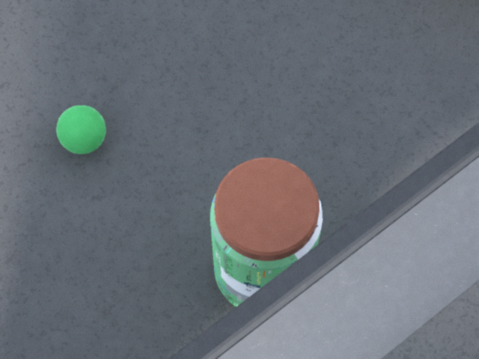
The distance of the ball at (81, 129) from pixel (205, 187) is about 4.4 inches.
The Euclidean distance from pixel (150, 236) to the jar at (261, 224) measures 6.7 inches.
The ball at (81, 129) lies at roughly 34.5 inches from the camera.
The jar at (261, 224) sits 28.9 inches from the camera.
